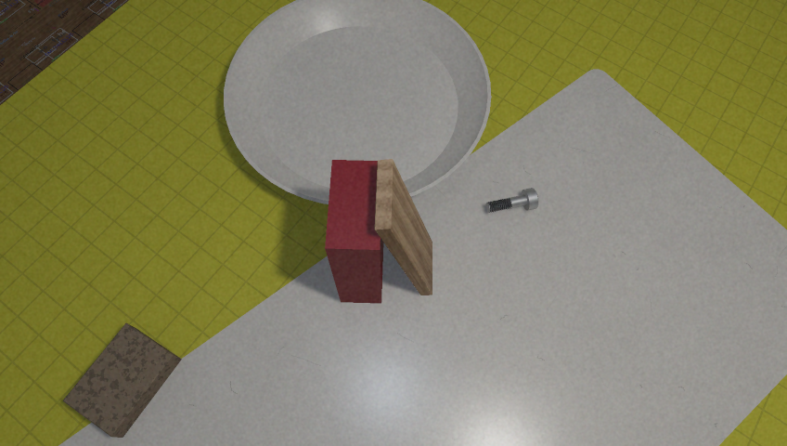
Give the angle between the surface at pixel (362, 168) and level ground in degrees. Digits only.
0
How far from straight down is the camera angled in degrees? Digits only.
24
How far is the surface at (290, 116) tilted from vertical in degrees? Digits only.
90
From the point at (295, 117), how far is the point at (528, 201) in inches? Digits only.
9.0
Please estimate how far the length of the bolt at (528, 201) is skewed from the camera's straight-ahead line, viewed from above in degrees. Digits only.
76
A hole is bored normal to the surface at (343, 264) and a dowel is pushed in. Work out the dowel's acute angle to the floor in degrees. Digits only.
0
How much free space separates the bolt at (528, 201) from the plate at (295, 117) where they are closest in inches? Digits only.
1.6
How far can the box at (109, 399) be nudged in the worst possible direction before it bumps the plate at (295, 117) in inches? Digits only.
6.1
